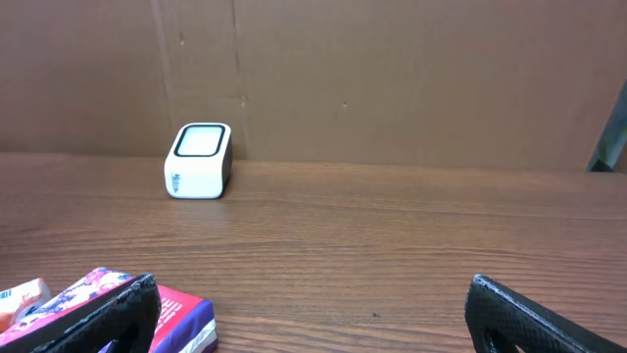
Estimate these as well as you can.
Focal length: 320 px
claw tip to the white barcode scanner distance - 17.1 inches.
